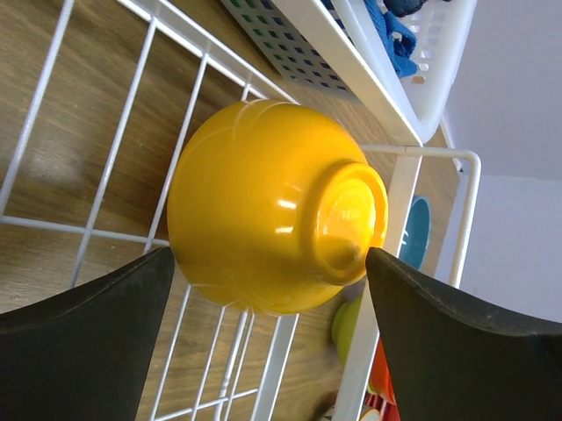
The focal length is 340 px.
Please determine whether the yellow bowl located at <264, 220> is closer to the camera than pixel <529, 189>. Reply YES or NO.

YES

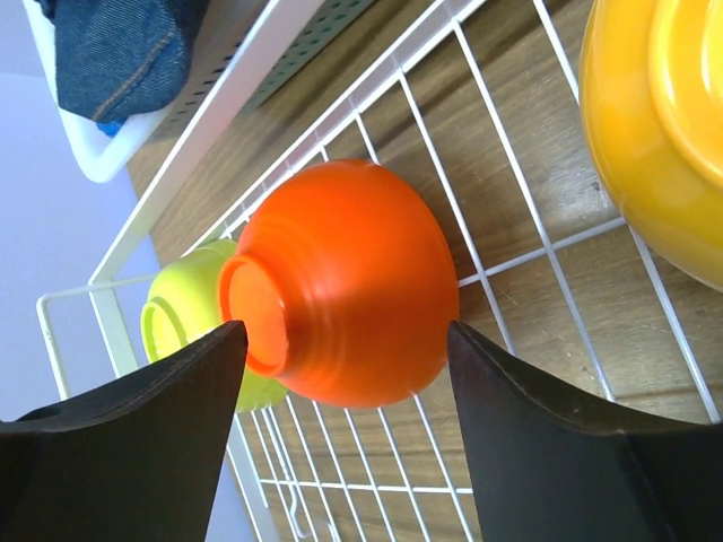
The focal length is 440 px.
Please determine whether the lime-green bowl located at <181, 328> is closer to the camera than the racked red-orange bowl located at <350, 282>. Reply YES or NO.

NO

